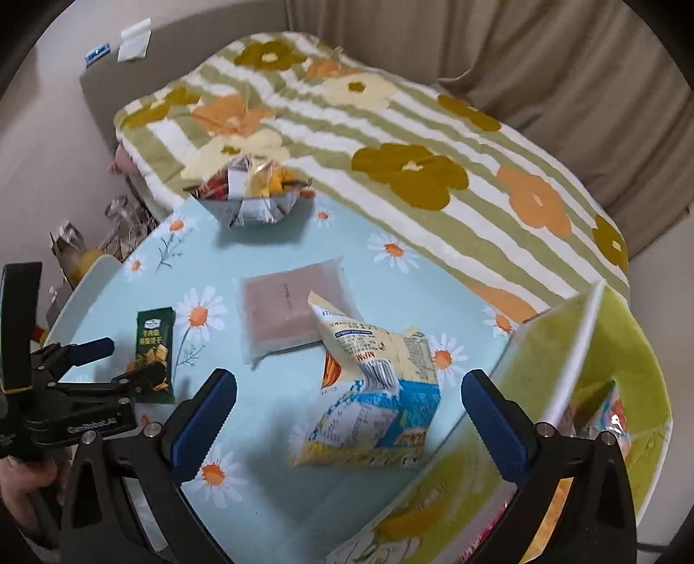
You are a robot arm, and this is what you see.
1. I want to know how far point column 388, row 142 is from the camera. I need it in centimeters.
Around 64.0 cm
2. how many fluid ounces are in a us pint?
there are 16 fluid ounces in a us pint.
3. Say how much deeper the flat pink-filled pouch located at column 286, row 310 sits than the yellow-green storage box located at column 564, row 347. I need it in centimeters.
Around 8.4 cm
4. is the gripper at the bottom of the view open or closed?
the gripper is open.
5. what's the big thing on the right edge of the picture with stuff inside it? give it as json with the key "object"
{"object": "green open-topped bin"}
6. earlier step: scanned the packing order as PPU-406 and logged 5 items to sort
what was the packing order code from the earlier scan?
it was PPU-406
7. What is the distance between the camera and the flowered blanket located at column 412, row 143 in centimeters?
Around 65.0 cm
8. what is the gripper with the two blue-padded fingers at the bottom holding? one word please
nothing
